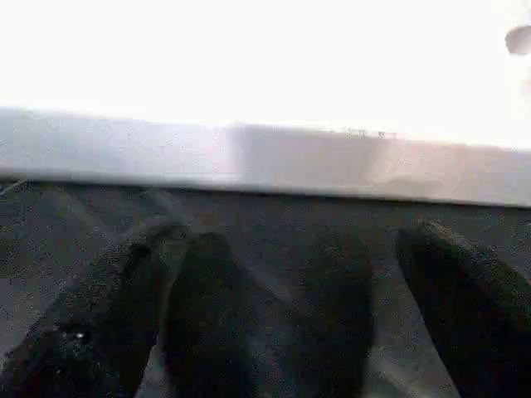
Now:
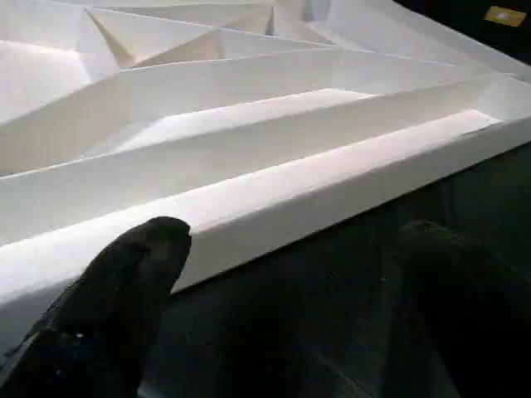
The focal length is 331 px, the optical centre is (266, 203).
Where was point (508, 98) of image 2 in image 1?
out of view
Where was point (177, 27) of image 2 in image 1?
out of view
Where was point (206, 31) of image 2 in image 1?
out of view
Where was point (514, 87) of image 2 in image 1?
out of view
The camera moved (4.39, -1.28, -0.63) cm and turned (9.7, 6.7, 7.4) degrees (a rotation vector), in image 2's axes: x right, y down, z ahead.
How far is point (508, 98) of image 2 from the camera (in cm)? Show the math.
In image 1: out of view, so can't triangulate
Estimated depth ≈ 27.8 cm
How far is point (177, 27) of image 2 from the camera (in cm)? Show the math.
In image 1: out of view, so can't triangulate
Estimated depth ≈ 27.0 cm
